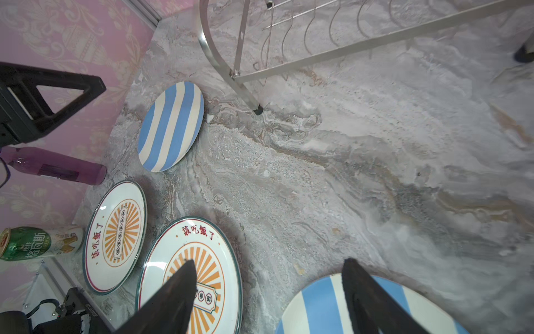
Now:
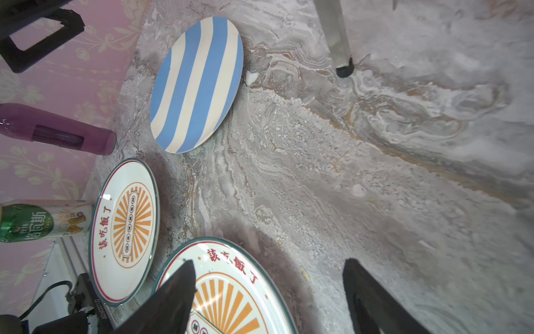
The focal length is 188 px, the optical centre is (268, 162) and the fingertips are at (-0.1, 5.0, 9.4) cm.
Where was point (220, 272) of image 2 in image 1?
[191, 241]
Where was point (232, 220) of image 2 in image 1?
[199, 207]
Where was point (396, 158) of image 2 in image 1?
[282, 153]
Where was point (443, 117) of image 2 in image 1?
[299, 131]
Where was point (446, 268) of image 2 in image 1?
[302, 201]
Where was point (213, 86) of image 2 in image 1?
[185, 125]
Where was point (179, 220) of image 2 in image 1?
[161, 218]
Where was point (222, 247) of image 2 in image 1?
[191, 221]
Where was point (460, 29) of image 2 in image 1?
[304, 90]
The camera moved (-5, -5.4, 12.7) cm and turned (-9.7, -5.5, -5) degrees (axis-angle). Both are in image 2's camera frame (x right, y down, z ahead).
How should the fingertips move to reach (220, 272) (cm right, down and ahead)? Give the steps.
Match in image 1: (191, 241)
Lens distortion: small
With the camera's turn undone = (191, 241) rotated by (9.7, 5.5, 5) degrees = (210, 198)
Disparity in y = 198 - 272 = -74 px
Pixels from centre = 198 - 162 = 36 px
Depth = (focal length · move down - pixels from centre · move ahead) / disparity = (188 · (-5.4) - 36 · 12.7) / (-74) = (-1015.2 - 457.2) / (-74) = -1472.4 / (-74) = 19.9 cm
Right of the camera ≈ -5.1 cm
Down from the camera ≈ 10.8 cm
From the fingertips = (right, down, depth) - fingertips = (-5.1, 10.8, 19.9) - (-0.1, 5.0, 9.4) = (-5.0, 5.8, 10.5) cm
Would the fingertips close on that exact spot? no
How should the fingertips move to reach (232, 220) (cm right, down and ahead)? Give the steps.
Match in image 1: (199, 207)
Lens distortion: small
With the camera's turn undone = (199, 207) rotated by (9.7, 5.5, 5) degrees = (218, 168)
Disparity in y = 168 - 220 = -52 px
Pixels from centre = 168 - 162 = 6 px
Depth = (focal length · move down - pixels from centre · move ahead) / disparity = (188 · (-5.4) - 6 · 12.7) / (-52) = (-1015.2 - 76.2) / (-52) = -1091.4 / (-52) = 21.0 cm
Right of the camera ≈ -4.1 cm
Down from the camera ≈ 6.0 cm
From the fingertips = (right, down, depth) - fingertips = (-4.1, 6.0, 21.0) - (-0.1, 5.0, 9.4) = (-4.0, 1.0, 11.6) cm
Would the fingertips close on that exact spot? no
